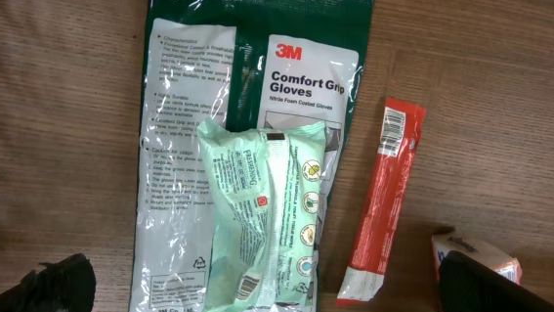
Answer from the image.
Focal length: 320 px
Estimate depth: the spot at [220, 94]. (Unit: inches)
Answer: 7.7 in
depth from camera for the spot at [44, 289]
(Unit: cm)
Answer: 6.2 cm
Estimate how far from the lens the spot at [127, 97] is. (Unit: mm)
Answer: 204 mm
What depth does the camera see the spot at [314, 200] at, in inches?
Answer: 7.4 in
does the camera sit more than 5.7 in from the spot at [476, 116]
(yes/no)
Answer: Yes
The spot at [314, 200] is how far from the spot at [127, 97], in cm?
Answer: 13.6 cm
